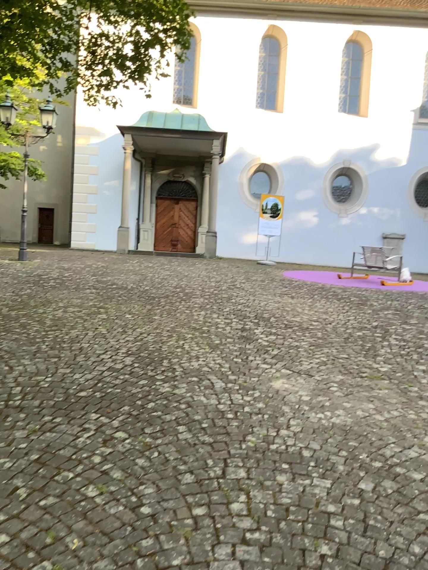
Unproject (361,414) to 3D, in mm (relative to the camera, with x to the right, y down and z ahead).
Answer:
(1048, 960, 3350)

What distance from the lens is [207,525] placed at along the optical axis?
6.62 ft

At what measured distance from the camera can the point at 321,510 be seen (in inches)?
85.3

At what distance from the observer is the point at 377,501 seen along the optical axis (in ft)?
7.40

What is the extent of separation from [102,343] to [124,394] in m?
1.38

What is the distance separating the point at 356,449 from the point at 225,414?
88 centimetres

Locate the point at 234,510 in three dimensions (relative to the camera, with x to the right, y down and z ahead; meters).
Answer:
(0.09, 1.04, 2.13)

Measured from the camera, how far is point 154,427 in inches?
116

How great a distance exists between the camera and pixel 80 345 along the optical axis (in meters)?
4.62

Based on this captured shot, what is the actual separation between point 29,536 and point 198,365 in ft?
8.20

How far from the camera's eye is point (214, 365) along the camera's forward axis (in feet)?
14.3

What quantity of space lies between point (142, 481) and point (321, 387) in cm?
202

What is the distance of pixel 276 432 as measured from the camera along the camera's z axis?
2.99 metres

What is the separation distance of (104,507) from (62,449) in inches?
24.2

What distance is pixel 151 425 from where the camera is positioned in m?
2.97

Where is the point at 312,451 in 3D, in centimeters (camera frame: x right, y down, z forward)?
(57, 100, 274)

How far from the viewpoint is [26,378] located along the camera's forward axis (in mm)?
3660
